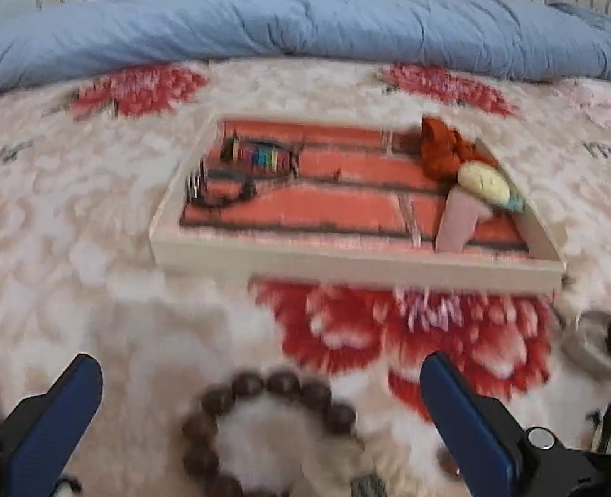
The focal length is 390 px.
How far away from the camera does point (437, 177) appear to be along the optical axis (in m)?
0.399

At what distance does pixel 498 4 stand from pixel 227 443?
43.47 inches

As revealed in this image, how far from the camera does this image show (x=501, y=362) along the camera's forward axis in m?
0.242

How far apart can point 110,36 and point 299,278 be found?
69.0 cm

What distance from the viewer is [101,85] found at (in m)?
0.619

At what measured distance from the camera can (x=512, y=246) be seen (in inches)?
13.06

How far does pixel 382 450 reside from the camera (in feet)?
0.633

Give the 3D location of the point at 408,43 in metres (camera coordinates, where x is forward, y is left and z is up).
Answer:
(0.728, -0.230, 0.433)

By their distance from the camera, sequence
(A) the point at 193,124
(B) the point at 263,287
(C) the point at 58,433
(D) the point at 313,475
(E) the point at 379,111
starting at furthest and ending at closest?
(E) the point at 379,111 > (A) the point at 193,124 > (B) the point at 263,287 > (D) the point at 313,475 > (C) the point at 58,433

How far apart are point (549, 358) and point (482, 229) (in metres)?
0.143

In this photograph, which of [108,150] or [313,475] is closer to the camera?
[313,475]

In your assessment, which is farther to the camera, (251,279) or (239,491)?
(251,279)

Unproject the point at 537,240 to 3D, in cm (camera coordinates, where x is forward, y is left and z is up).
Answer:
(31.3, -21.5, 0.7)

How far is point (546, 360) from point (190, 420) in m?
0.250

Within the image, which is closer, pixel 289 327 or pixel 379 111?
pixel 289 327

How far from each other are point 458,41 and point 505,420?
0.876 meters

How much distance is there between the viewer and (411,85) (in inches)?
25.97

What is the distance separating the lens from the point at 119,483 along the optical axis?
0.161 meters

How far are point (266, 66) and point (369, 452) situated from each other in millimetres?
682

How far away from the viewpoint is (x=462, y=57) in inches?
29.52

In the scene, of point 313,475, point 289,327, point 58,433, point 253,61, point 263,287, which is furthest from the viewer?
point 253,61

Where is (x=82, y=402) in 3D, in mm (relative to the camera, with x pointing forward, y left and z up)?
(85, 58, -42)

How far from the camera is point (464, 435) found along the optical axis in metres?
0.082
